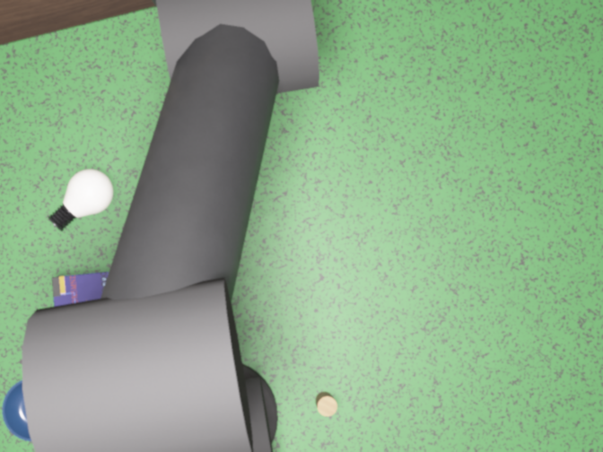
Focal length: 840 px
Check whether the distance from the camera to the bulb located at (83, 197) exceeds 150 centimeters.
Answer:
No
Check whether the distance from the camera to the cylinder located at (326, 404) exceeds 200 centimeters.
Answer:
No
Check whether the distance from the camera to the spot at (204, 49) exceeds 140 centimeters.
Answer:
No
Check whether the distance from the camera to the spot at (374, 152) exceeds 200 centimeters.
Answer:
No
Check whether the distance from the camera to the spot at (66, 224) exceeds 60 centimeters.
Answer:
Yes
Check whether the distance from the camera to the spot at (226, 358) exceeds 18 centimeters.
Answer:
Yes
